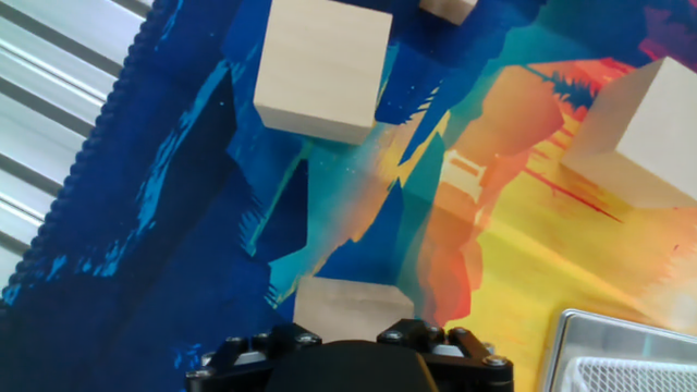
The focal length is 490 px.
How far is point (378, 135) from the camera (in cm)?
30.9
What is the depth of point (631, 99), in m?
0.272
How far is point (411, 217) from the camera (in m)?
0.309
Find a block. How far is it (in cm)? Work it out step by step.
Location: (325, 41)
Opposite edges: (261, 57), (380, 79)
Apparent span = √((380 - 261)² + (79 - 57)²) = 121 px
Physical span ≈ 6.1 cm
Depth = focal length × physical span / apparent span = 490 × 6.1 / 121 = 24.7 cm
